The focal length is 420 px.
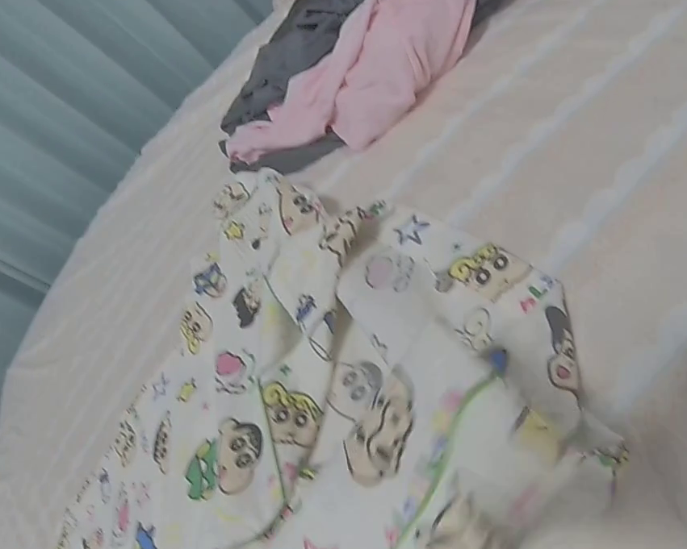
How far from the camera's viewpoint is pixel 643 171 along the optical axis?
7.82 inches

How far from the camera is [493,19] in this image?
39.2 centimetres

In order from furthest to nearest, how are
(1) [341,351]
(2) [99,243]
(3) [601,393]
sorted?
(2) [99,243], (1) [341,351], (3) [601,393]

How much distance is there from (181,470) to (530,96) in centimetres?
40.8

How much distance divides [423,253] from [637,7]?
0.956 feet

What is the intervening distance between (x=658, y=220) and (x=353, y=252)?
0.190 meters

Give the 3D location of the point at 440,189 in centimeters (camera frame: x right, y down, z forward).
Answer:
(6.7, -6.2, 29.6)

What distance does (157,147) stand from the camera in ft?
3.501

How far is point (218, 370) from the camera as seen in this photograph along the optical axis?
1.093 ft

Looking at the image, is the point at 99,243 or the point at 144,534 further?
the point at 99,243

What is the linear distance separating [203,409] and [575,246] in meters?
0.311

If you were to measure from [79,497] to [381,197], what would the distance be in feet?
1.630

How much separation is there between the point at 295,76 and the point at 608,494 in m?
0.453

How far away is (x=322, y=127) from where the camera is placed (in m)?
0.413

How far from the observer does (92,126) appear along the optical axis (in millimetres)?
1364

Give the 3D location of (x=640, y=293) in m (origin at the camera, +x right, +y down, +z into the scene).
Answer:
(0.140, 0.004, 0.167)

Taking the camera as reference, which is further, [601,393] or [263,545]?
[263,545]

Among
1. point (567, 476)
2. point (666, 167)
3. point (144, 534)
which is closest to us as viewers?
point (567, 476)

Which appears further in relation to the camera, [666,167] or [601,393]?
[666,167]

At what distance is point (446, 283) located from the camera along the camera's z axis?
0.785ft

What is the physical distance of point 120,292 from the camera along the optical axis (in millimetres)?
669

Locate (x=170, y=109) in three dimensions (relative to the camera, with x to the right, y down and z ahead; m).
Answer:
(-0.618, -0.588, 1.452)

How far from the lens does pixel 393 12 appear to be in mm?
365
